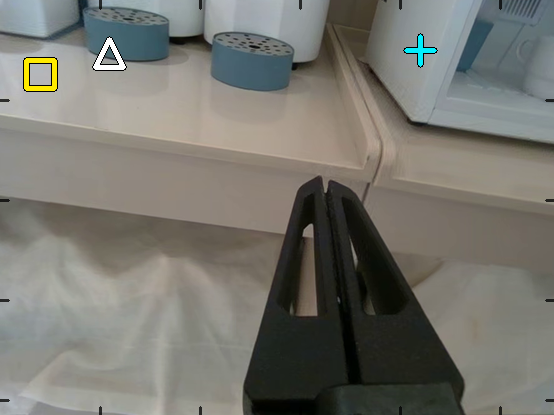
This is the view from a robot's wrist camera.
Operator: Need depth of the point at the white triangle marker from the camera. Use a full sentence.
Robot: The point at the white triangle marker appears at a camera distance of 588 mm.
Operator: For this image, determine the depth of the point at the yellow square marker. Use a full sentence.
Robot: Seen from the camera, the point at the yellow square marker lies at a depth of 506 mm.
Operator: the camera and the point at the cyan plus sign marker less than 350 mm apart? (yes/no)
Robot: No.
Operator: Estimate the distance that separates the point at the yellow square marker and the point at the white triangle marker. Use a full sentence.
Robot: distance from the point at the yellow square marker to the point at the white triangle marker is roughly 112 mm
